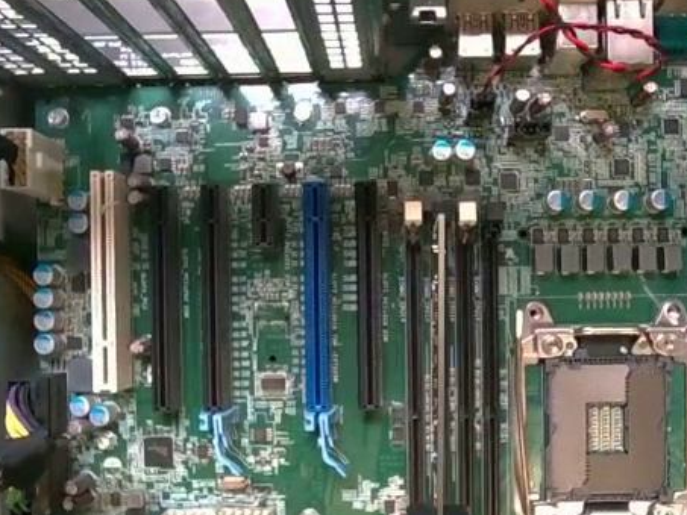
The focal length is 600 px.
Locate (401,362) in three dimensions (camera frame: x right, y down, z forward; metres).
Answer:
(0.024, 0.043, 0.240)

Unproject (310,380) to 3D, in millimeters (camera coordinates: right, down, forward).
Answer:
(-13, 49, 234)

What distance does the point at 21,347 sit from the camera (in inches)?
9.82

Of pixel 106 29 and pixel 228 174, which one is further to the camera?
pixel 228 174

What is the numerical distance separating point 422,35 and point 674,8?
95 mm

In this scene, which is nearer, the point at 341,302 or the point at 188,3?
the point at 188,3

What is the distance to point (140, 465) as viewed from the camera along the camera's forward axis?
24.6 centimetres

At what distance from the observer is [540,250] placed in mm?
234

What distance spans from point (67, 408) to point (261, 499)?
0.088 m

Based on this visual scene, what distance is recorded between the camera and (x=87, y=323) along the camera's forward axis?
252mm

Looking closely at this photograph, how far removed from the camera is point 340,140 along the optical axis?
249mm

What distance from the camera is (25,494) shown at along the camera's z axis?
0.218 m

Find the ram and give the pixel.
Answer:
(439, 355)

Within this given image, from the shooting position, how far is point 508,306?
0.238 meters

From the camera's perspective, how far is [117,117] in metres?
0.257

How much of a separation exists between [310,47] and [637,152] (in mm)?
137

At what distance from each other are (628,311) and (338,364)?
120mm

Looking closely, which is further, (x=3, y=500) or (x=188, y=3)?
(x=3, y=500)
